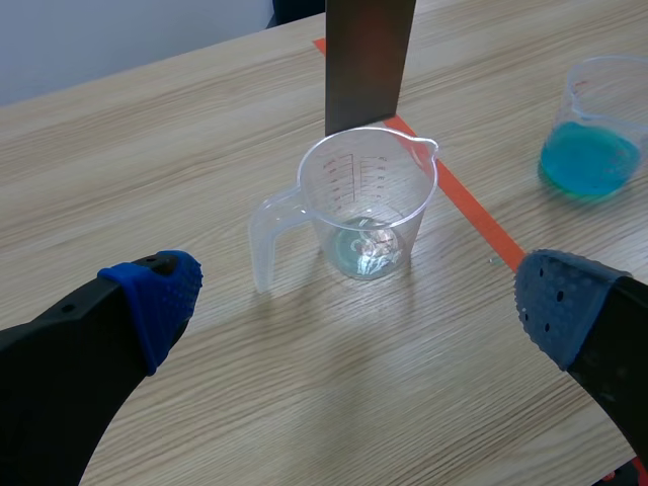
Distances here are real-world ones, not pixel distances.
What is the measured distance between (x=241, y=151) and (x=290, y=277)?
6.43 inches

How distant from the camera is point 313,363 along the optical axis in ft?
0.94

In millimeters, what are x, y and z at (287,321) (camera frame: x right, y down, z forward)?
(-31, 54, 306)

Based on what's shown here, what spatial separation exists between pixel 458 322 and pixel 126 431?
24.7cm

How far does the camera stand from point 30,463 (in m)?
0.07

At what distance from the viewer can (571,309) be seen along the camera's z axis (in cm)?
8.7

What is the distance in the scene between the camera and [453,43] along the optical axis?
0.50 metres

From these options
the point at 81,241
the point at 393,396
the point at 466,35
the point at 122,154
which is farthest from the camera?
the point at 466,35

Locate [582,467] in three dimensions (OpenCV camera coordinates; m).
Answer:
(0.157, 0.134, 0.242)

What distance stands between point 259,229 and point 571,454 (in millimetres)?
274

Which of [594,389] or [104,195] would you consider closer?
[594,389]

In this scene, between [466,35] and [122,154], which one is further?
[466,35]

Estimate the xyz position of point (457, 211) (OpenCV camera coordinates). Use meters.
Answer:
(0.115, -0.035, 0.352)

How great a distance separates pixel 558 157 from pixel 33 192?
0.50 m

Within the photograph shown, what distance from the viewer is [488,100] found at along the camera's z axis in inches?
17.06

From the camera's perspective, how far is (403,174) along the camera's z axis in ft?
0.97

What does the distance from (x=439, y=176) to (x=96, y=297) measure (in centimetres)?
34.2

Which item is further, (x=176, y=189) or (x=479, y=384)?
(x=176, y=189)

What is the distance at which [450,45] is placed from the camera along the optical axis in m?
0.50

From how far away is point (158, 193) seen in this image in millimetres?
387

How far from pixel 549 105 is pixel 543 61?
0.08 metres

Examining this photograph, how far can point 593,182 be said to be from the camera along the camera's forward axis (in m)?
0.33

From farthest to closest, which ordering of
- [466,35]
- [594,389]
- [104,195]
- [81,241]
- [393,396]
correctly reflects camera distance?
[466,35] > [104,195] > [81,241] > [393,396] > [594,389]
